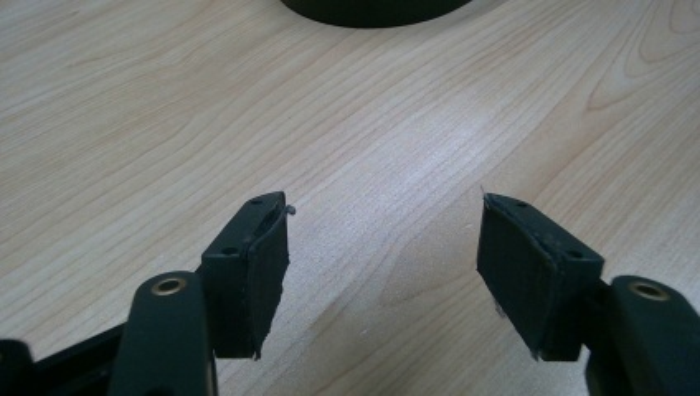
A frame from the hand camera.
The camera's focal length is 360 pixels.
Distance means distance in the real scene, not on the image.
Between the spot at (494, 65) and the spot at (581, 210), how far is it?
8.6 cm
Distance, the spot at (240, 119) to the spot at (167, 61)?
7.1 cm
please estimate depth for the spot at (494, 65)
18.1 cm
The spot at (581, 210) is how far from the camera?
13.5 cm
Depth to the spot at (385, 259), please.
13.2 cm
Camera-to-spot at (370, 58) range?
19.1 cm
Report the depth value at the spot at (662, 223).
13.0 cm
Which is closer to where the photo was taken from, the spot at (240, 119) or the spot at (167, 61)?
The spot at (240, 119)
